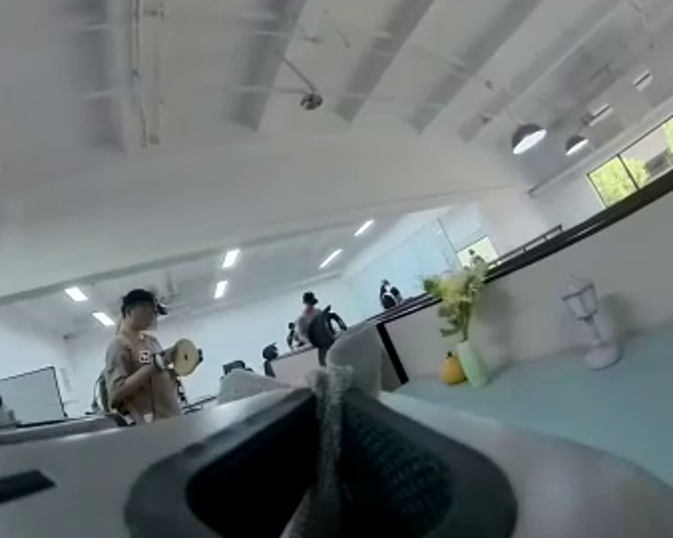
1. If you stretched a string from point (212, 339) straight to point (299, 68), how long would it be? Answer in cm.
approx 477.7cm
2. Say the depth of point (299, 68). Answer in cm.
284.1cm.
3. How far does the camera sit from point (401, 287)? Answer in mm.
It's 5335mm away.
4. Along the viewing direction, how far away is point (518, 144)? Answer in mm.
The depth is 3350mm.
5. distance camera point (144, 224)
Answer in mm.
It's 2424mm away.
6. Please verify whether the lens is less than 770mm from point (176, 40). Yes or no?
no
